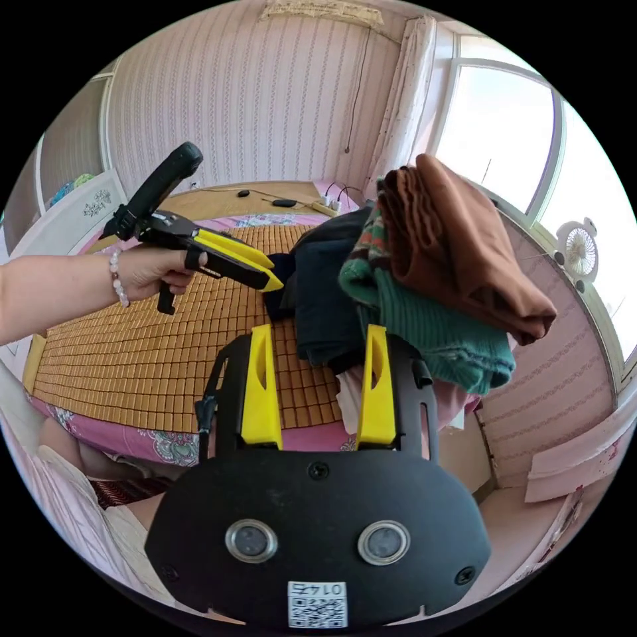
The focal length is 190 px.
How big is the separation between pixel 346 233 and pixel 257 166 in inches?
68.05

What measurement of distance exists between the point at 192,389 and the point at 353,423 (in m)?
0.357

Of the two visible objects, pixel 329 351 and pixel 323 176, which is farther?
pixel 323 176

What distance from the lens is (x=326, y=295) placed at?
326 millimetres

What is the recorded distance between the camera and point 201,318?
0.465 meters

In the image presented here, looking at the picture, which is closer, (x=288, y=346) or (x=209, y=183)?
(x=288, y=346)

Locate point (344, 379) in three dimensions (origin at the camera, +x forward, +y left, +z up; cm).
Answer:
(35.5, -4.5, -10.6)

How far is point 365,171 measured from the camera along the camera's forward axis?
151.0 centimetres

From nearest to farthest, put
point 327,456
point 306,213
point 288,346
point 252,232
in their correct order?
point 327,456 < point 288,346 < point 252,232 < point 306,213

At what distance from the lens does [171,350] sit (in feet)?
1.293

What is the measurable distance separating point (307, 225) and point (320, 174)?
3.906 feet

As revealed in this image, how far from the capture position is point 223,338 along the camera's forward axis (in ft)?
1.443

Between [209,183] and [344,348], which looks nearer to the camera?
[344,348]

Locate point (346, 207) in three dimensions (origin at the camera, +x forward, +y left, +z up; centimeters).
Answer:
(106.8, -16.7, 77.1)

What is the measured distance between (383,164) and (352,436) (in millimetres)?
1904

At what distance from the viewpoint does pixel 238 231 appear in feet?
2.536

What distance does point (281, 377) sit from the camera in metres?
0.400

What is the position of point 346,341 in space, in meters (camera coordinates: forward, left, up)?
(0.289, -0.039, -0.025)

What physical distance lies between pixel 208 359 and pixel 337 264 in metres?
0.366

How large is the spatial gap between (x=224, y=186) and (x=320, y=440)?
2020mm

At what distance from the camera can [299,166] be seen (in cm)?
141.4

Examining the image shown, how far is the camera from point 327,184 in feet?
4.882

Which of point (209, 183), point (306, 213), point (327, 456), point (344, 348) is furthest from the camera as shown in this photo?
point (209, 183)
